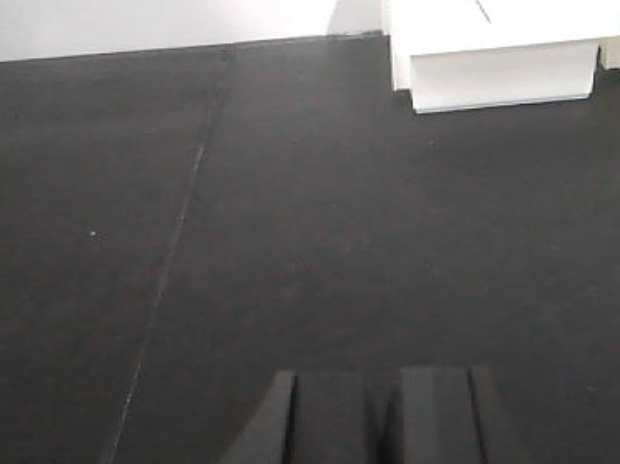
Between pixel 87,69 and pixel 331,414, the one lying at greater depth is pixel 87,69.
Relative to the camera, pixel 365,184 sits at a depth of 20.1 in.
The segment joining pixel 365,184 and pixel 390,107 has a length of 4.6 in.
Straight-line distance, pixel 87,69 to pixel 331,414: 27.2 in.
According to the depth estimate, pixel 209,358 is 15.3 in from the camera.
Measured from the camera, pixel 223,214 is 19.6 in away.
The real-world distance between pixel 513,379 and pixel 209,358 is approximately 5.5 in.
